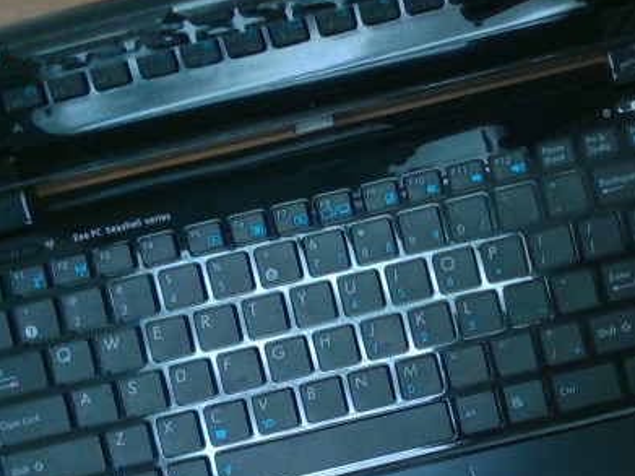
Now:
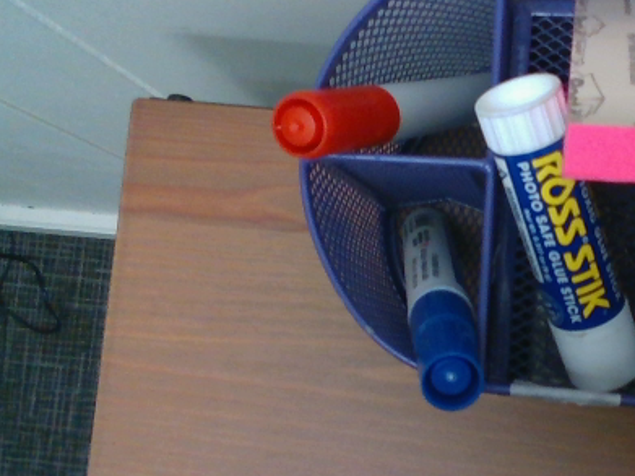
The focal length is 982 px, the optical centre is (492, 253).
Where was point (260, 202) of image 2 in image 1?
out of view
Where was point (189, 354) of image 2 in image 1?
out of view
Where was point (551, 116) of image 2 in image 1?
out of view
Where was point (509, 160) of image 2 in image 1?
out of view
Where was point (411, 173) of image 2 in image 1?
out of view
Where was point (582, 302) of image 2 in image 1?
out of view
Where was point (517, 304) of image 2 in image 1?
out of view
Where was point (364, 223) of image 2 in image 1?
out of view
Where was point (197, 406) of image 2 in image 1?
out of view
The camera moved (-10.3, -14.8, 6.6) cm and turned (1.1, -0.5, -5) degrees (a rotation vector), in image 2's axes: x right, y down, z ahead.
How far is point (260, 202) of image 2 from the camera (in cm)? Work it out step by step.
Match in image 1: out of view, so can't triangulate
Depth ≈ 34.7 cm
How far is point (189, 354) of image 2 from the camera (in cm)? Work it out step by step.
Match in image 1: out of view, so can't triangulate
Depth ≈ 34.6 cm
